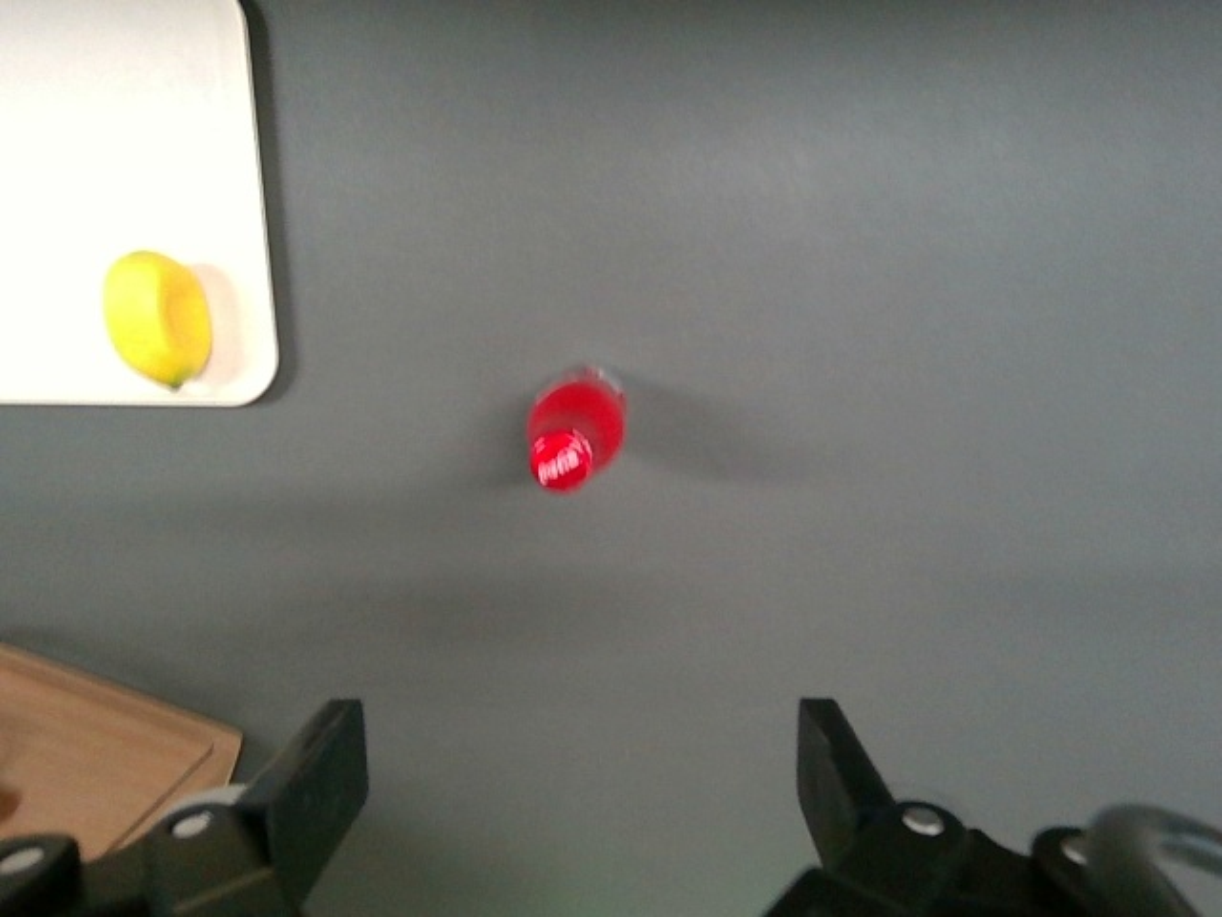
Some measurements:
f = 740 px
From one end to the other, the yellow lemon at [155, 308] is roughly 84 mm.
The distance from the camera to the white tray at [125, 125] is 456 mm.
